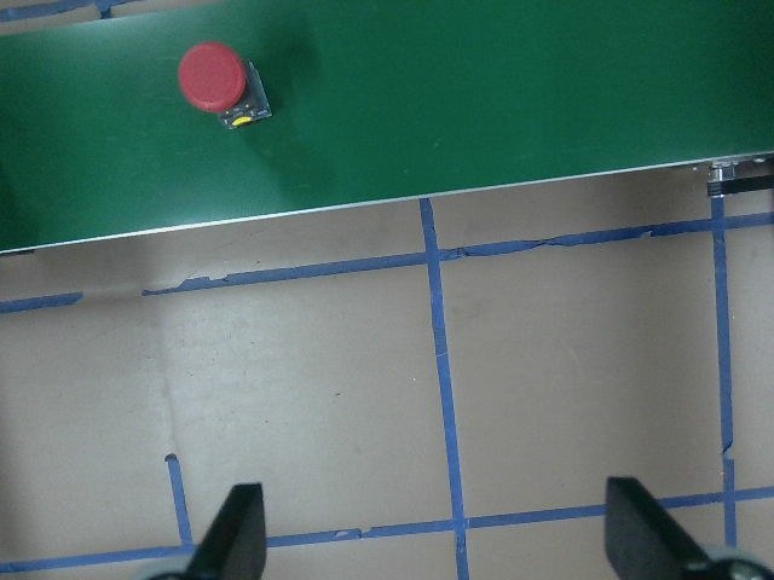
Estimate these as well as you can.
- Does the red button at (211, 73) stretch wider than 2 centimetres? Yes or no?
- Yes.
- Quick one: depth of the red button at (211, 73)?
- 33.1 centimetres.
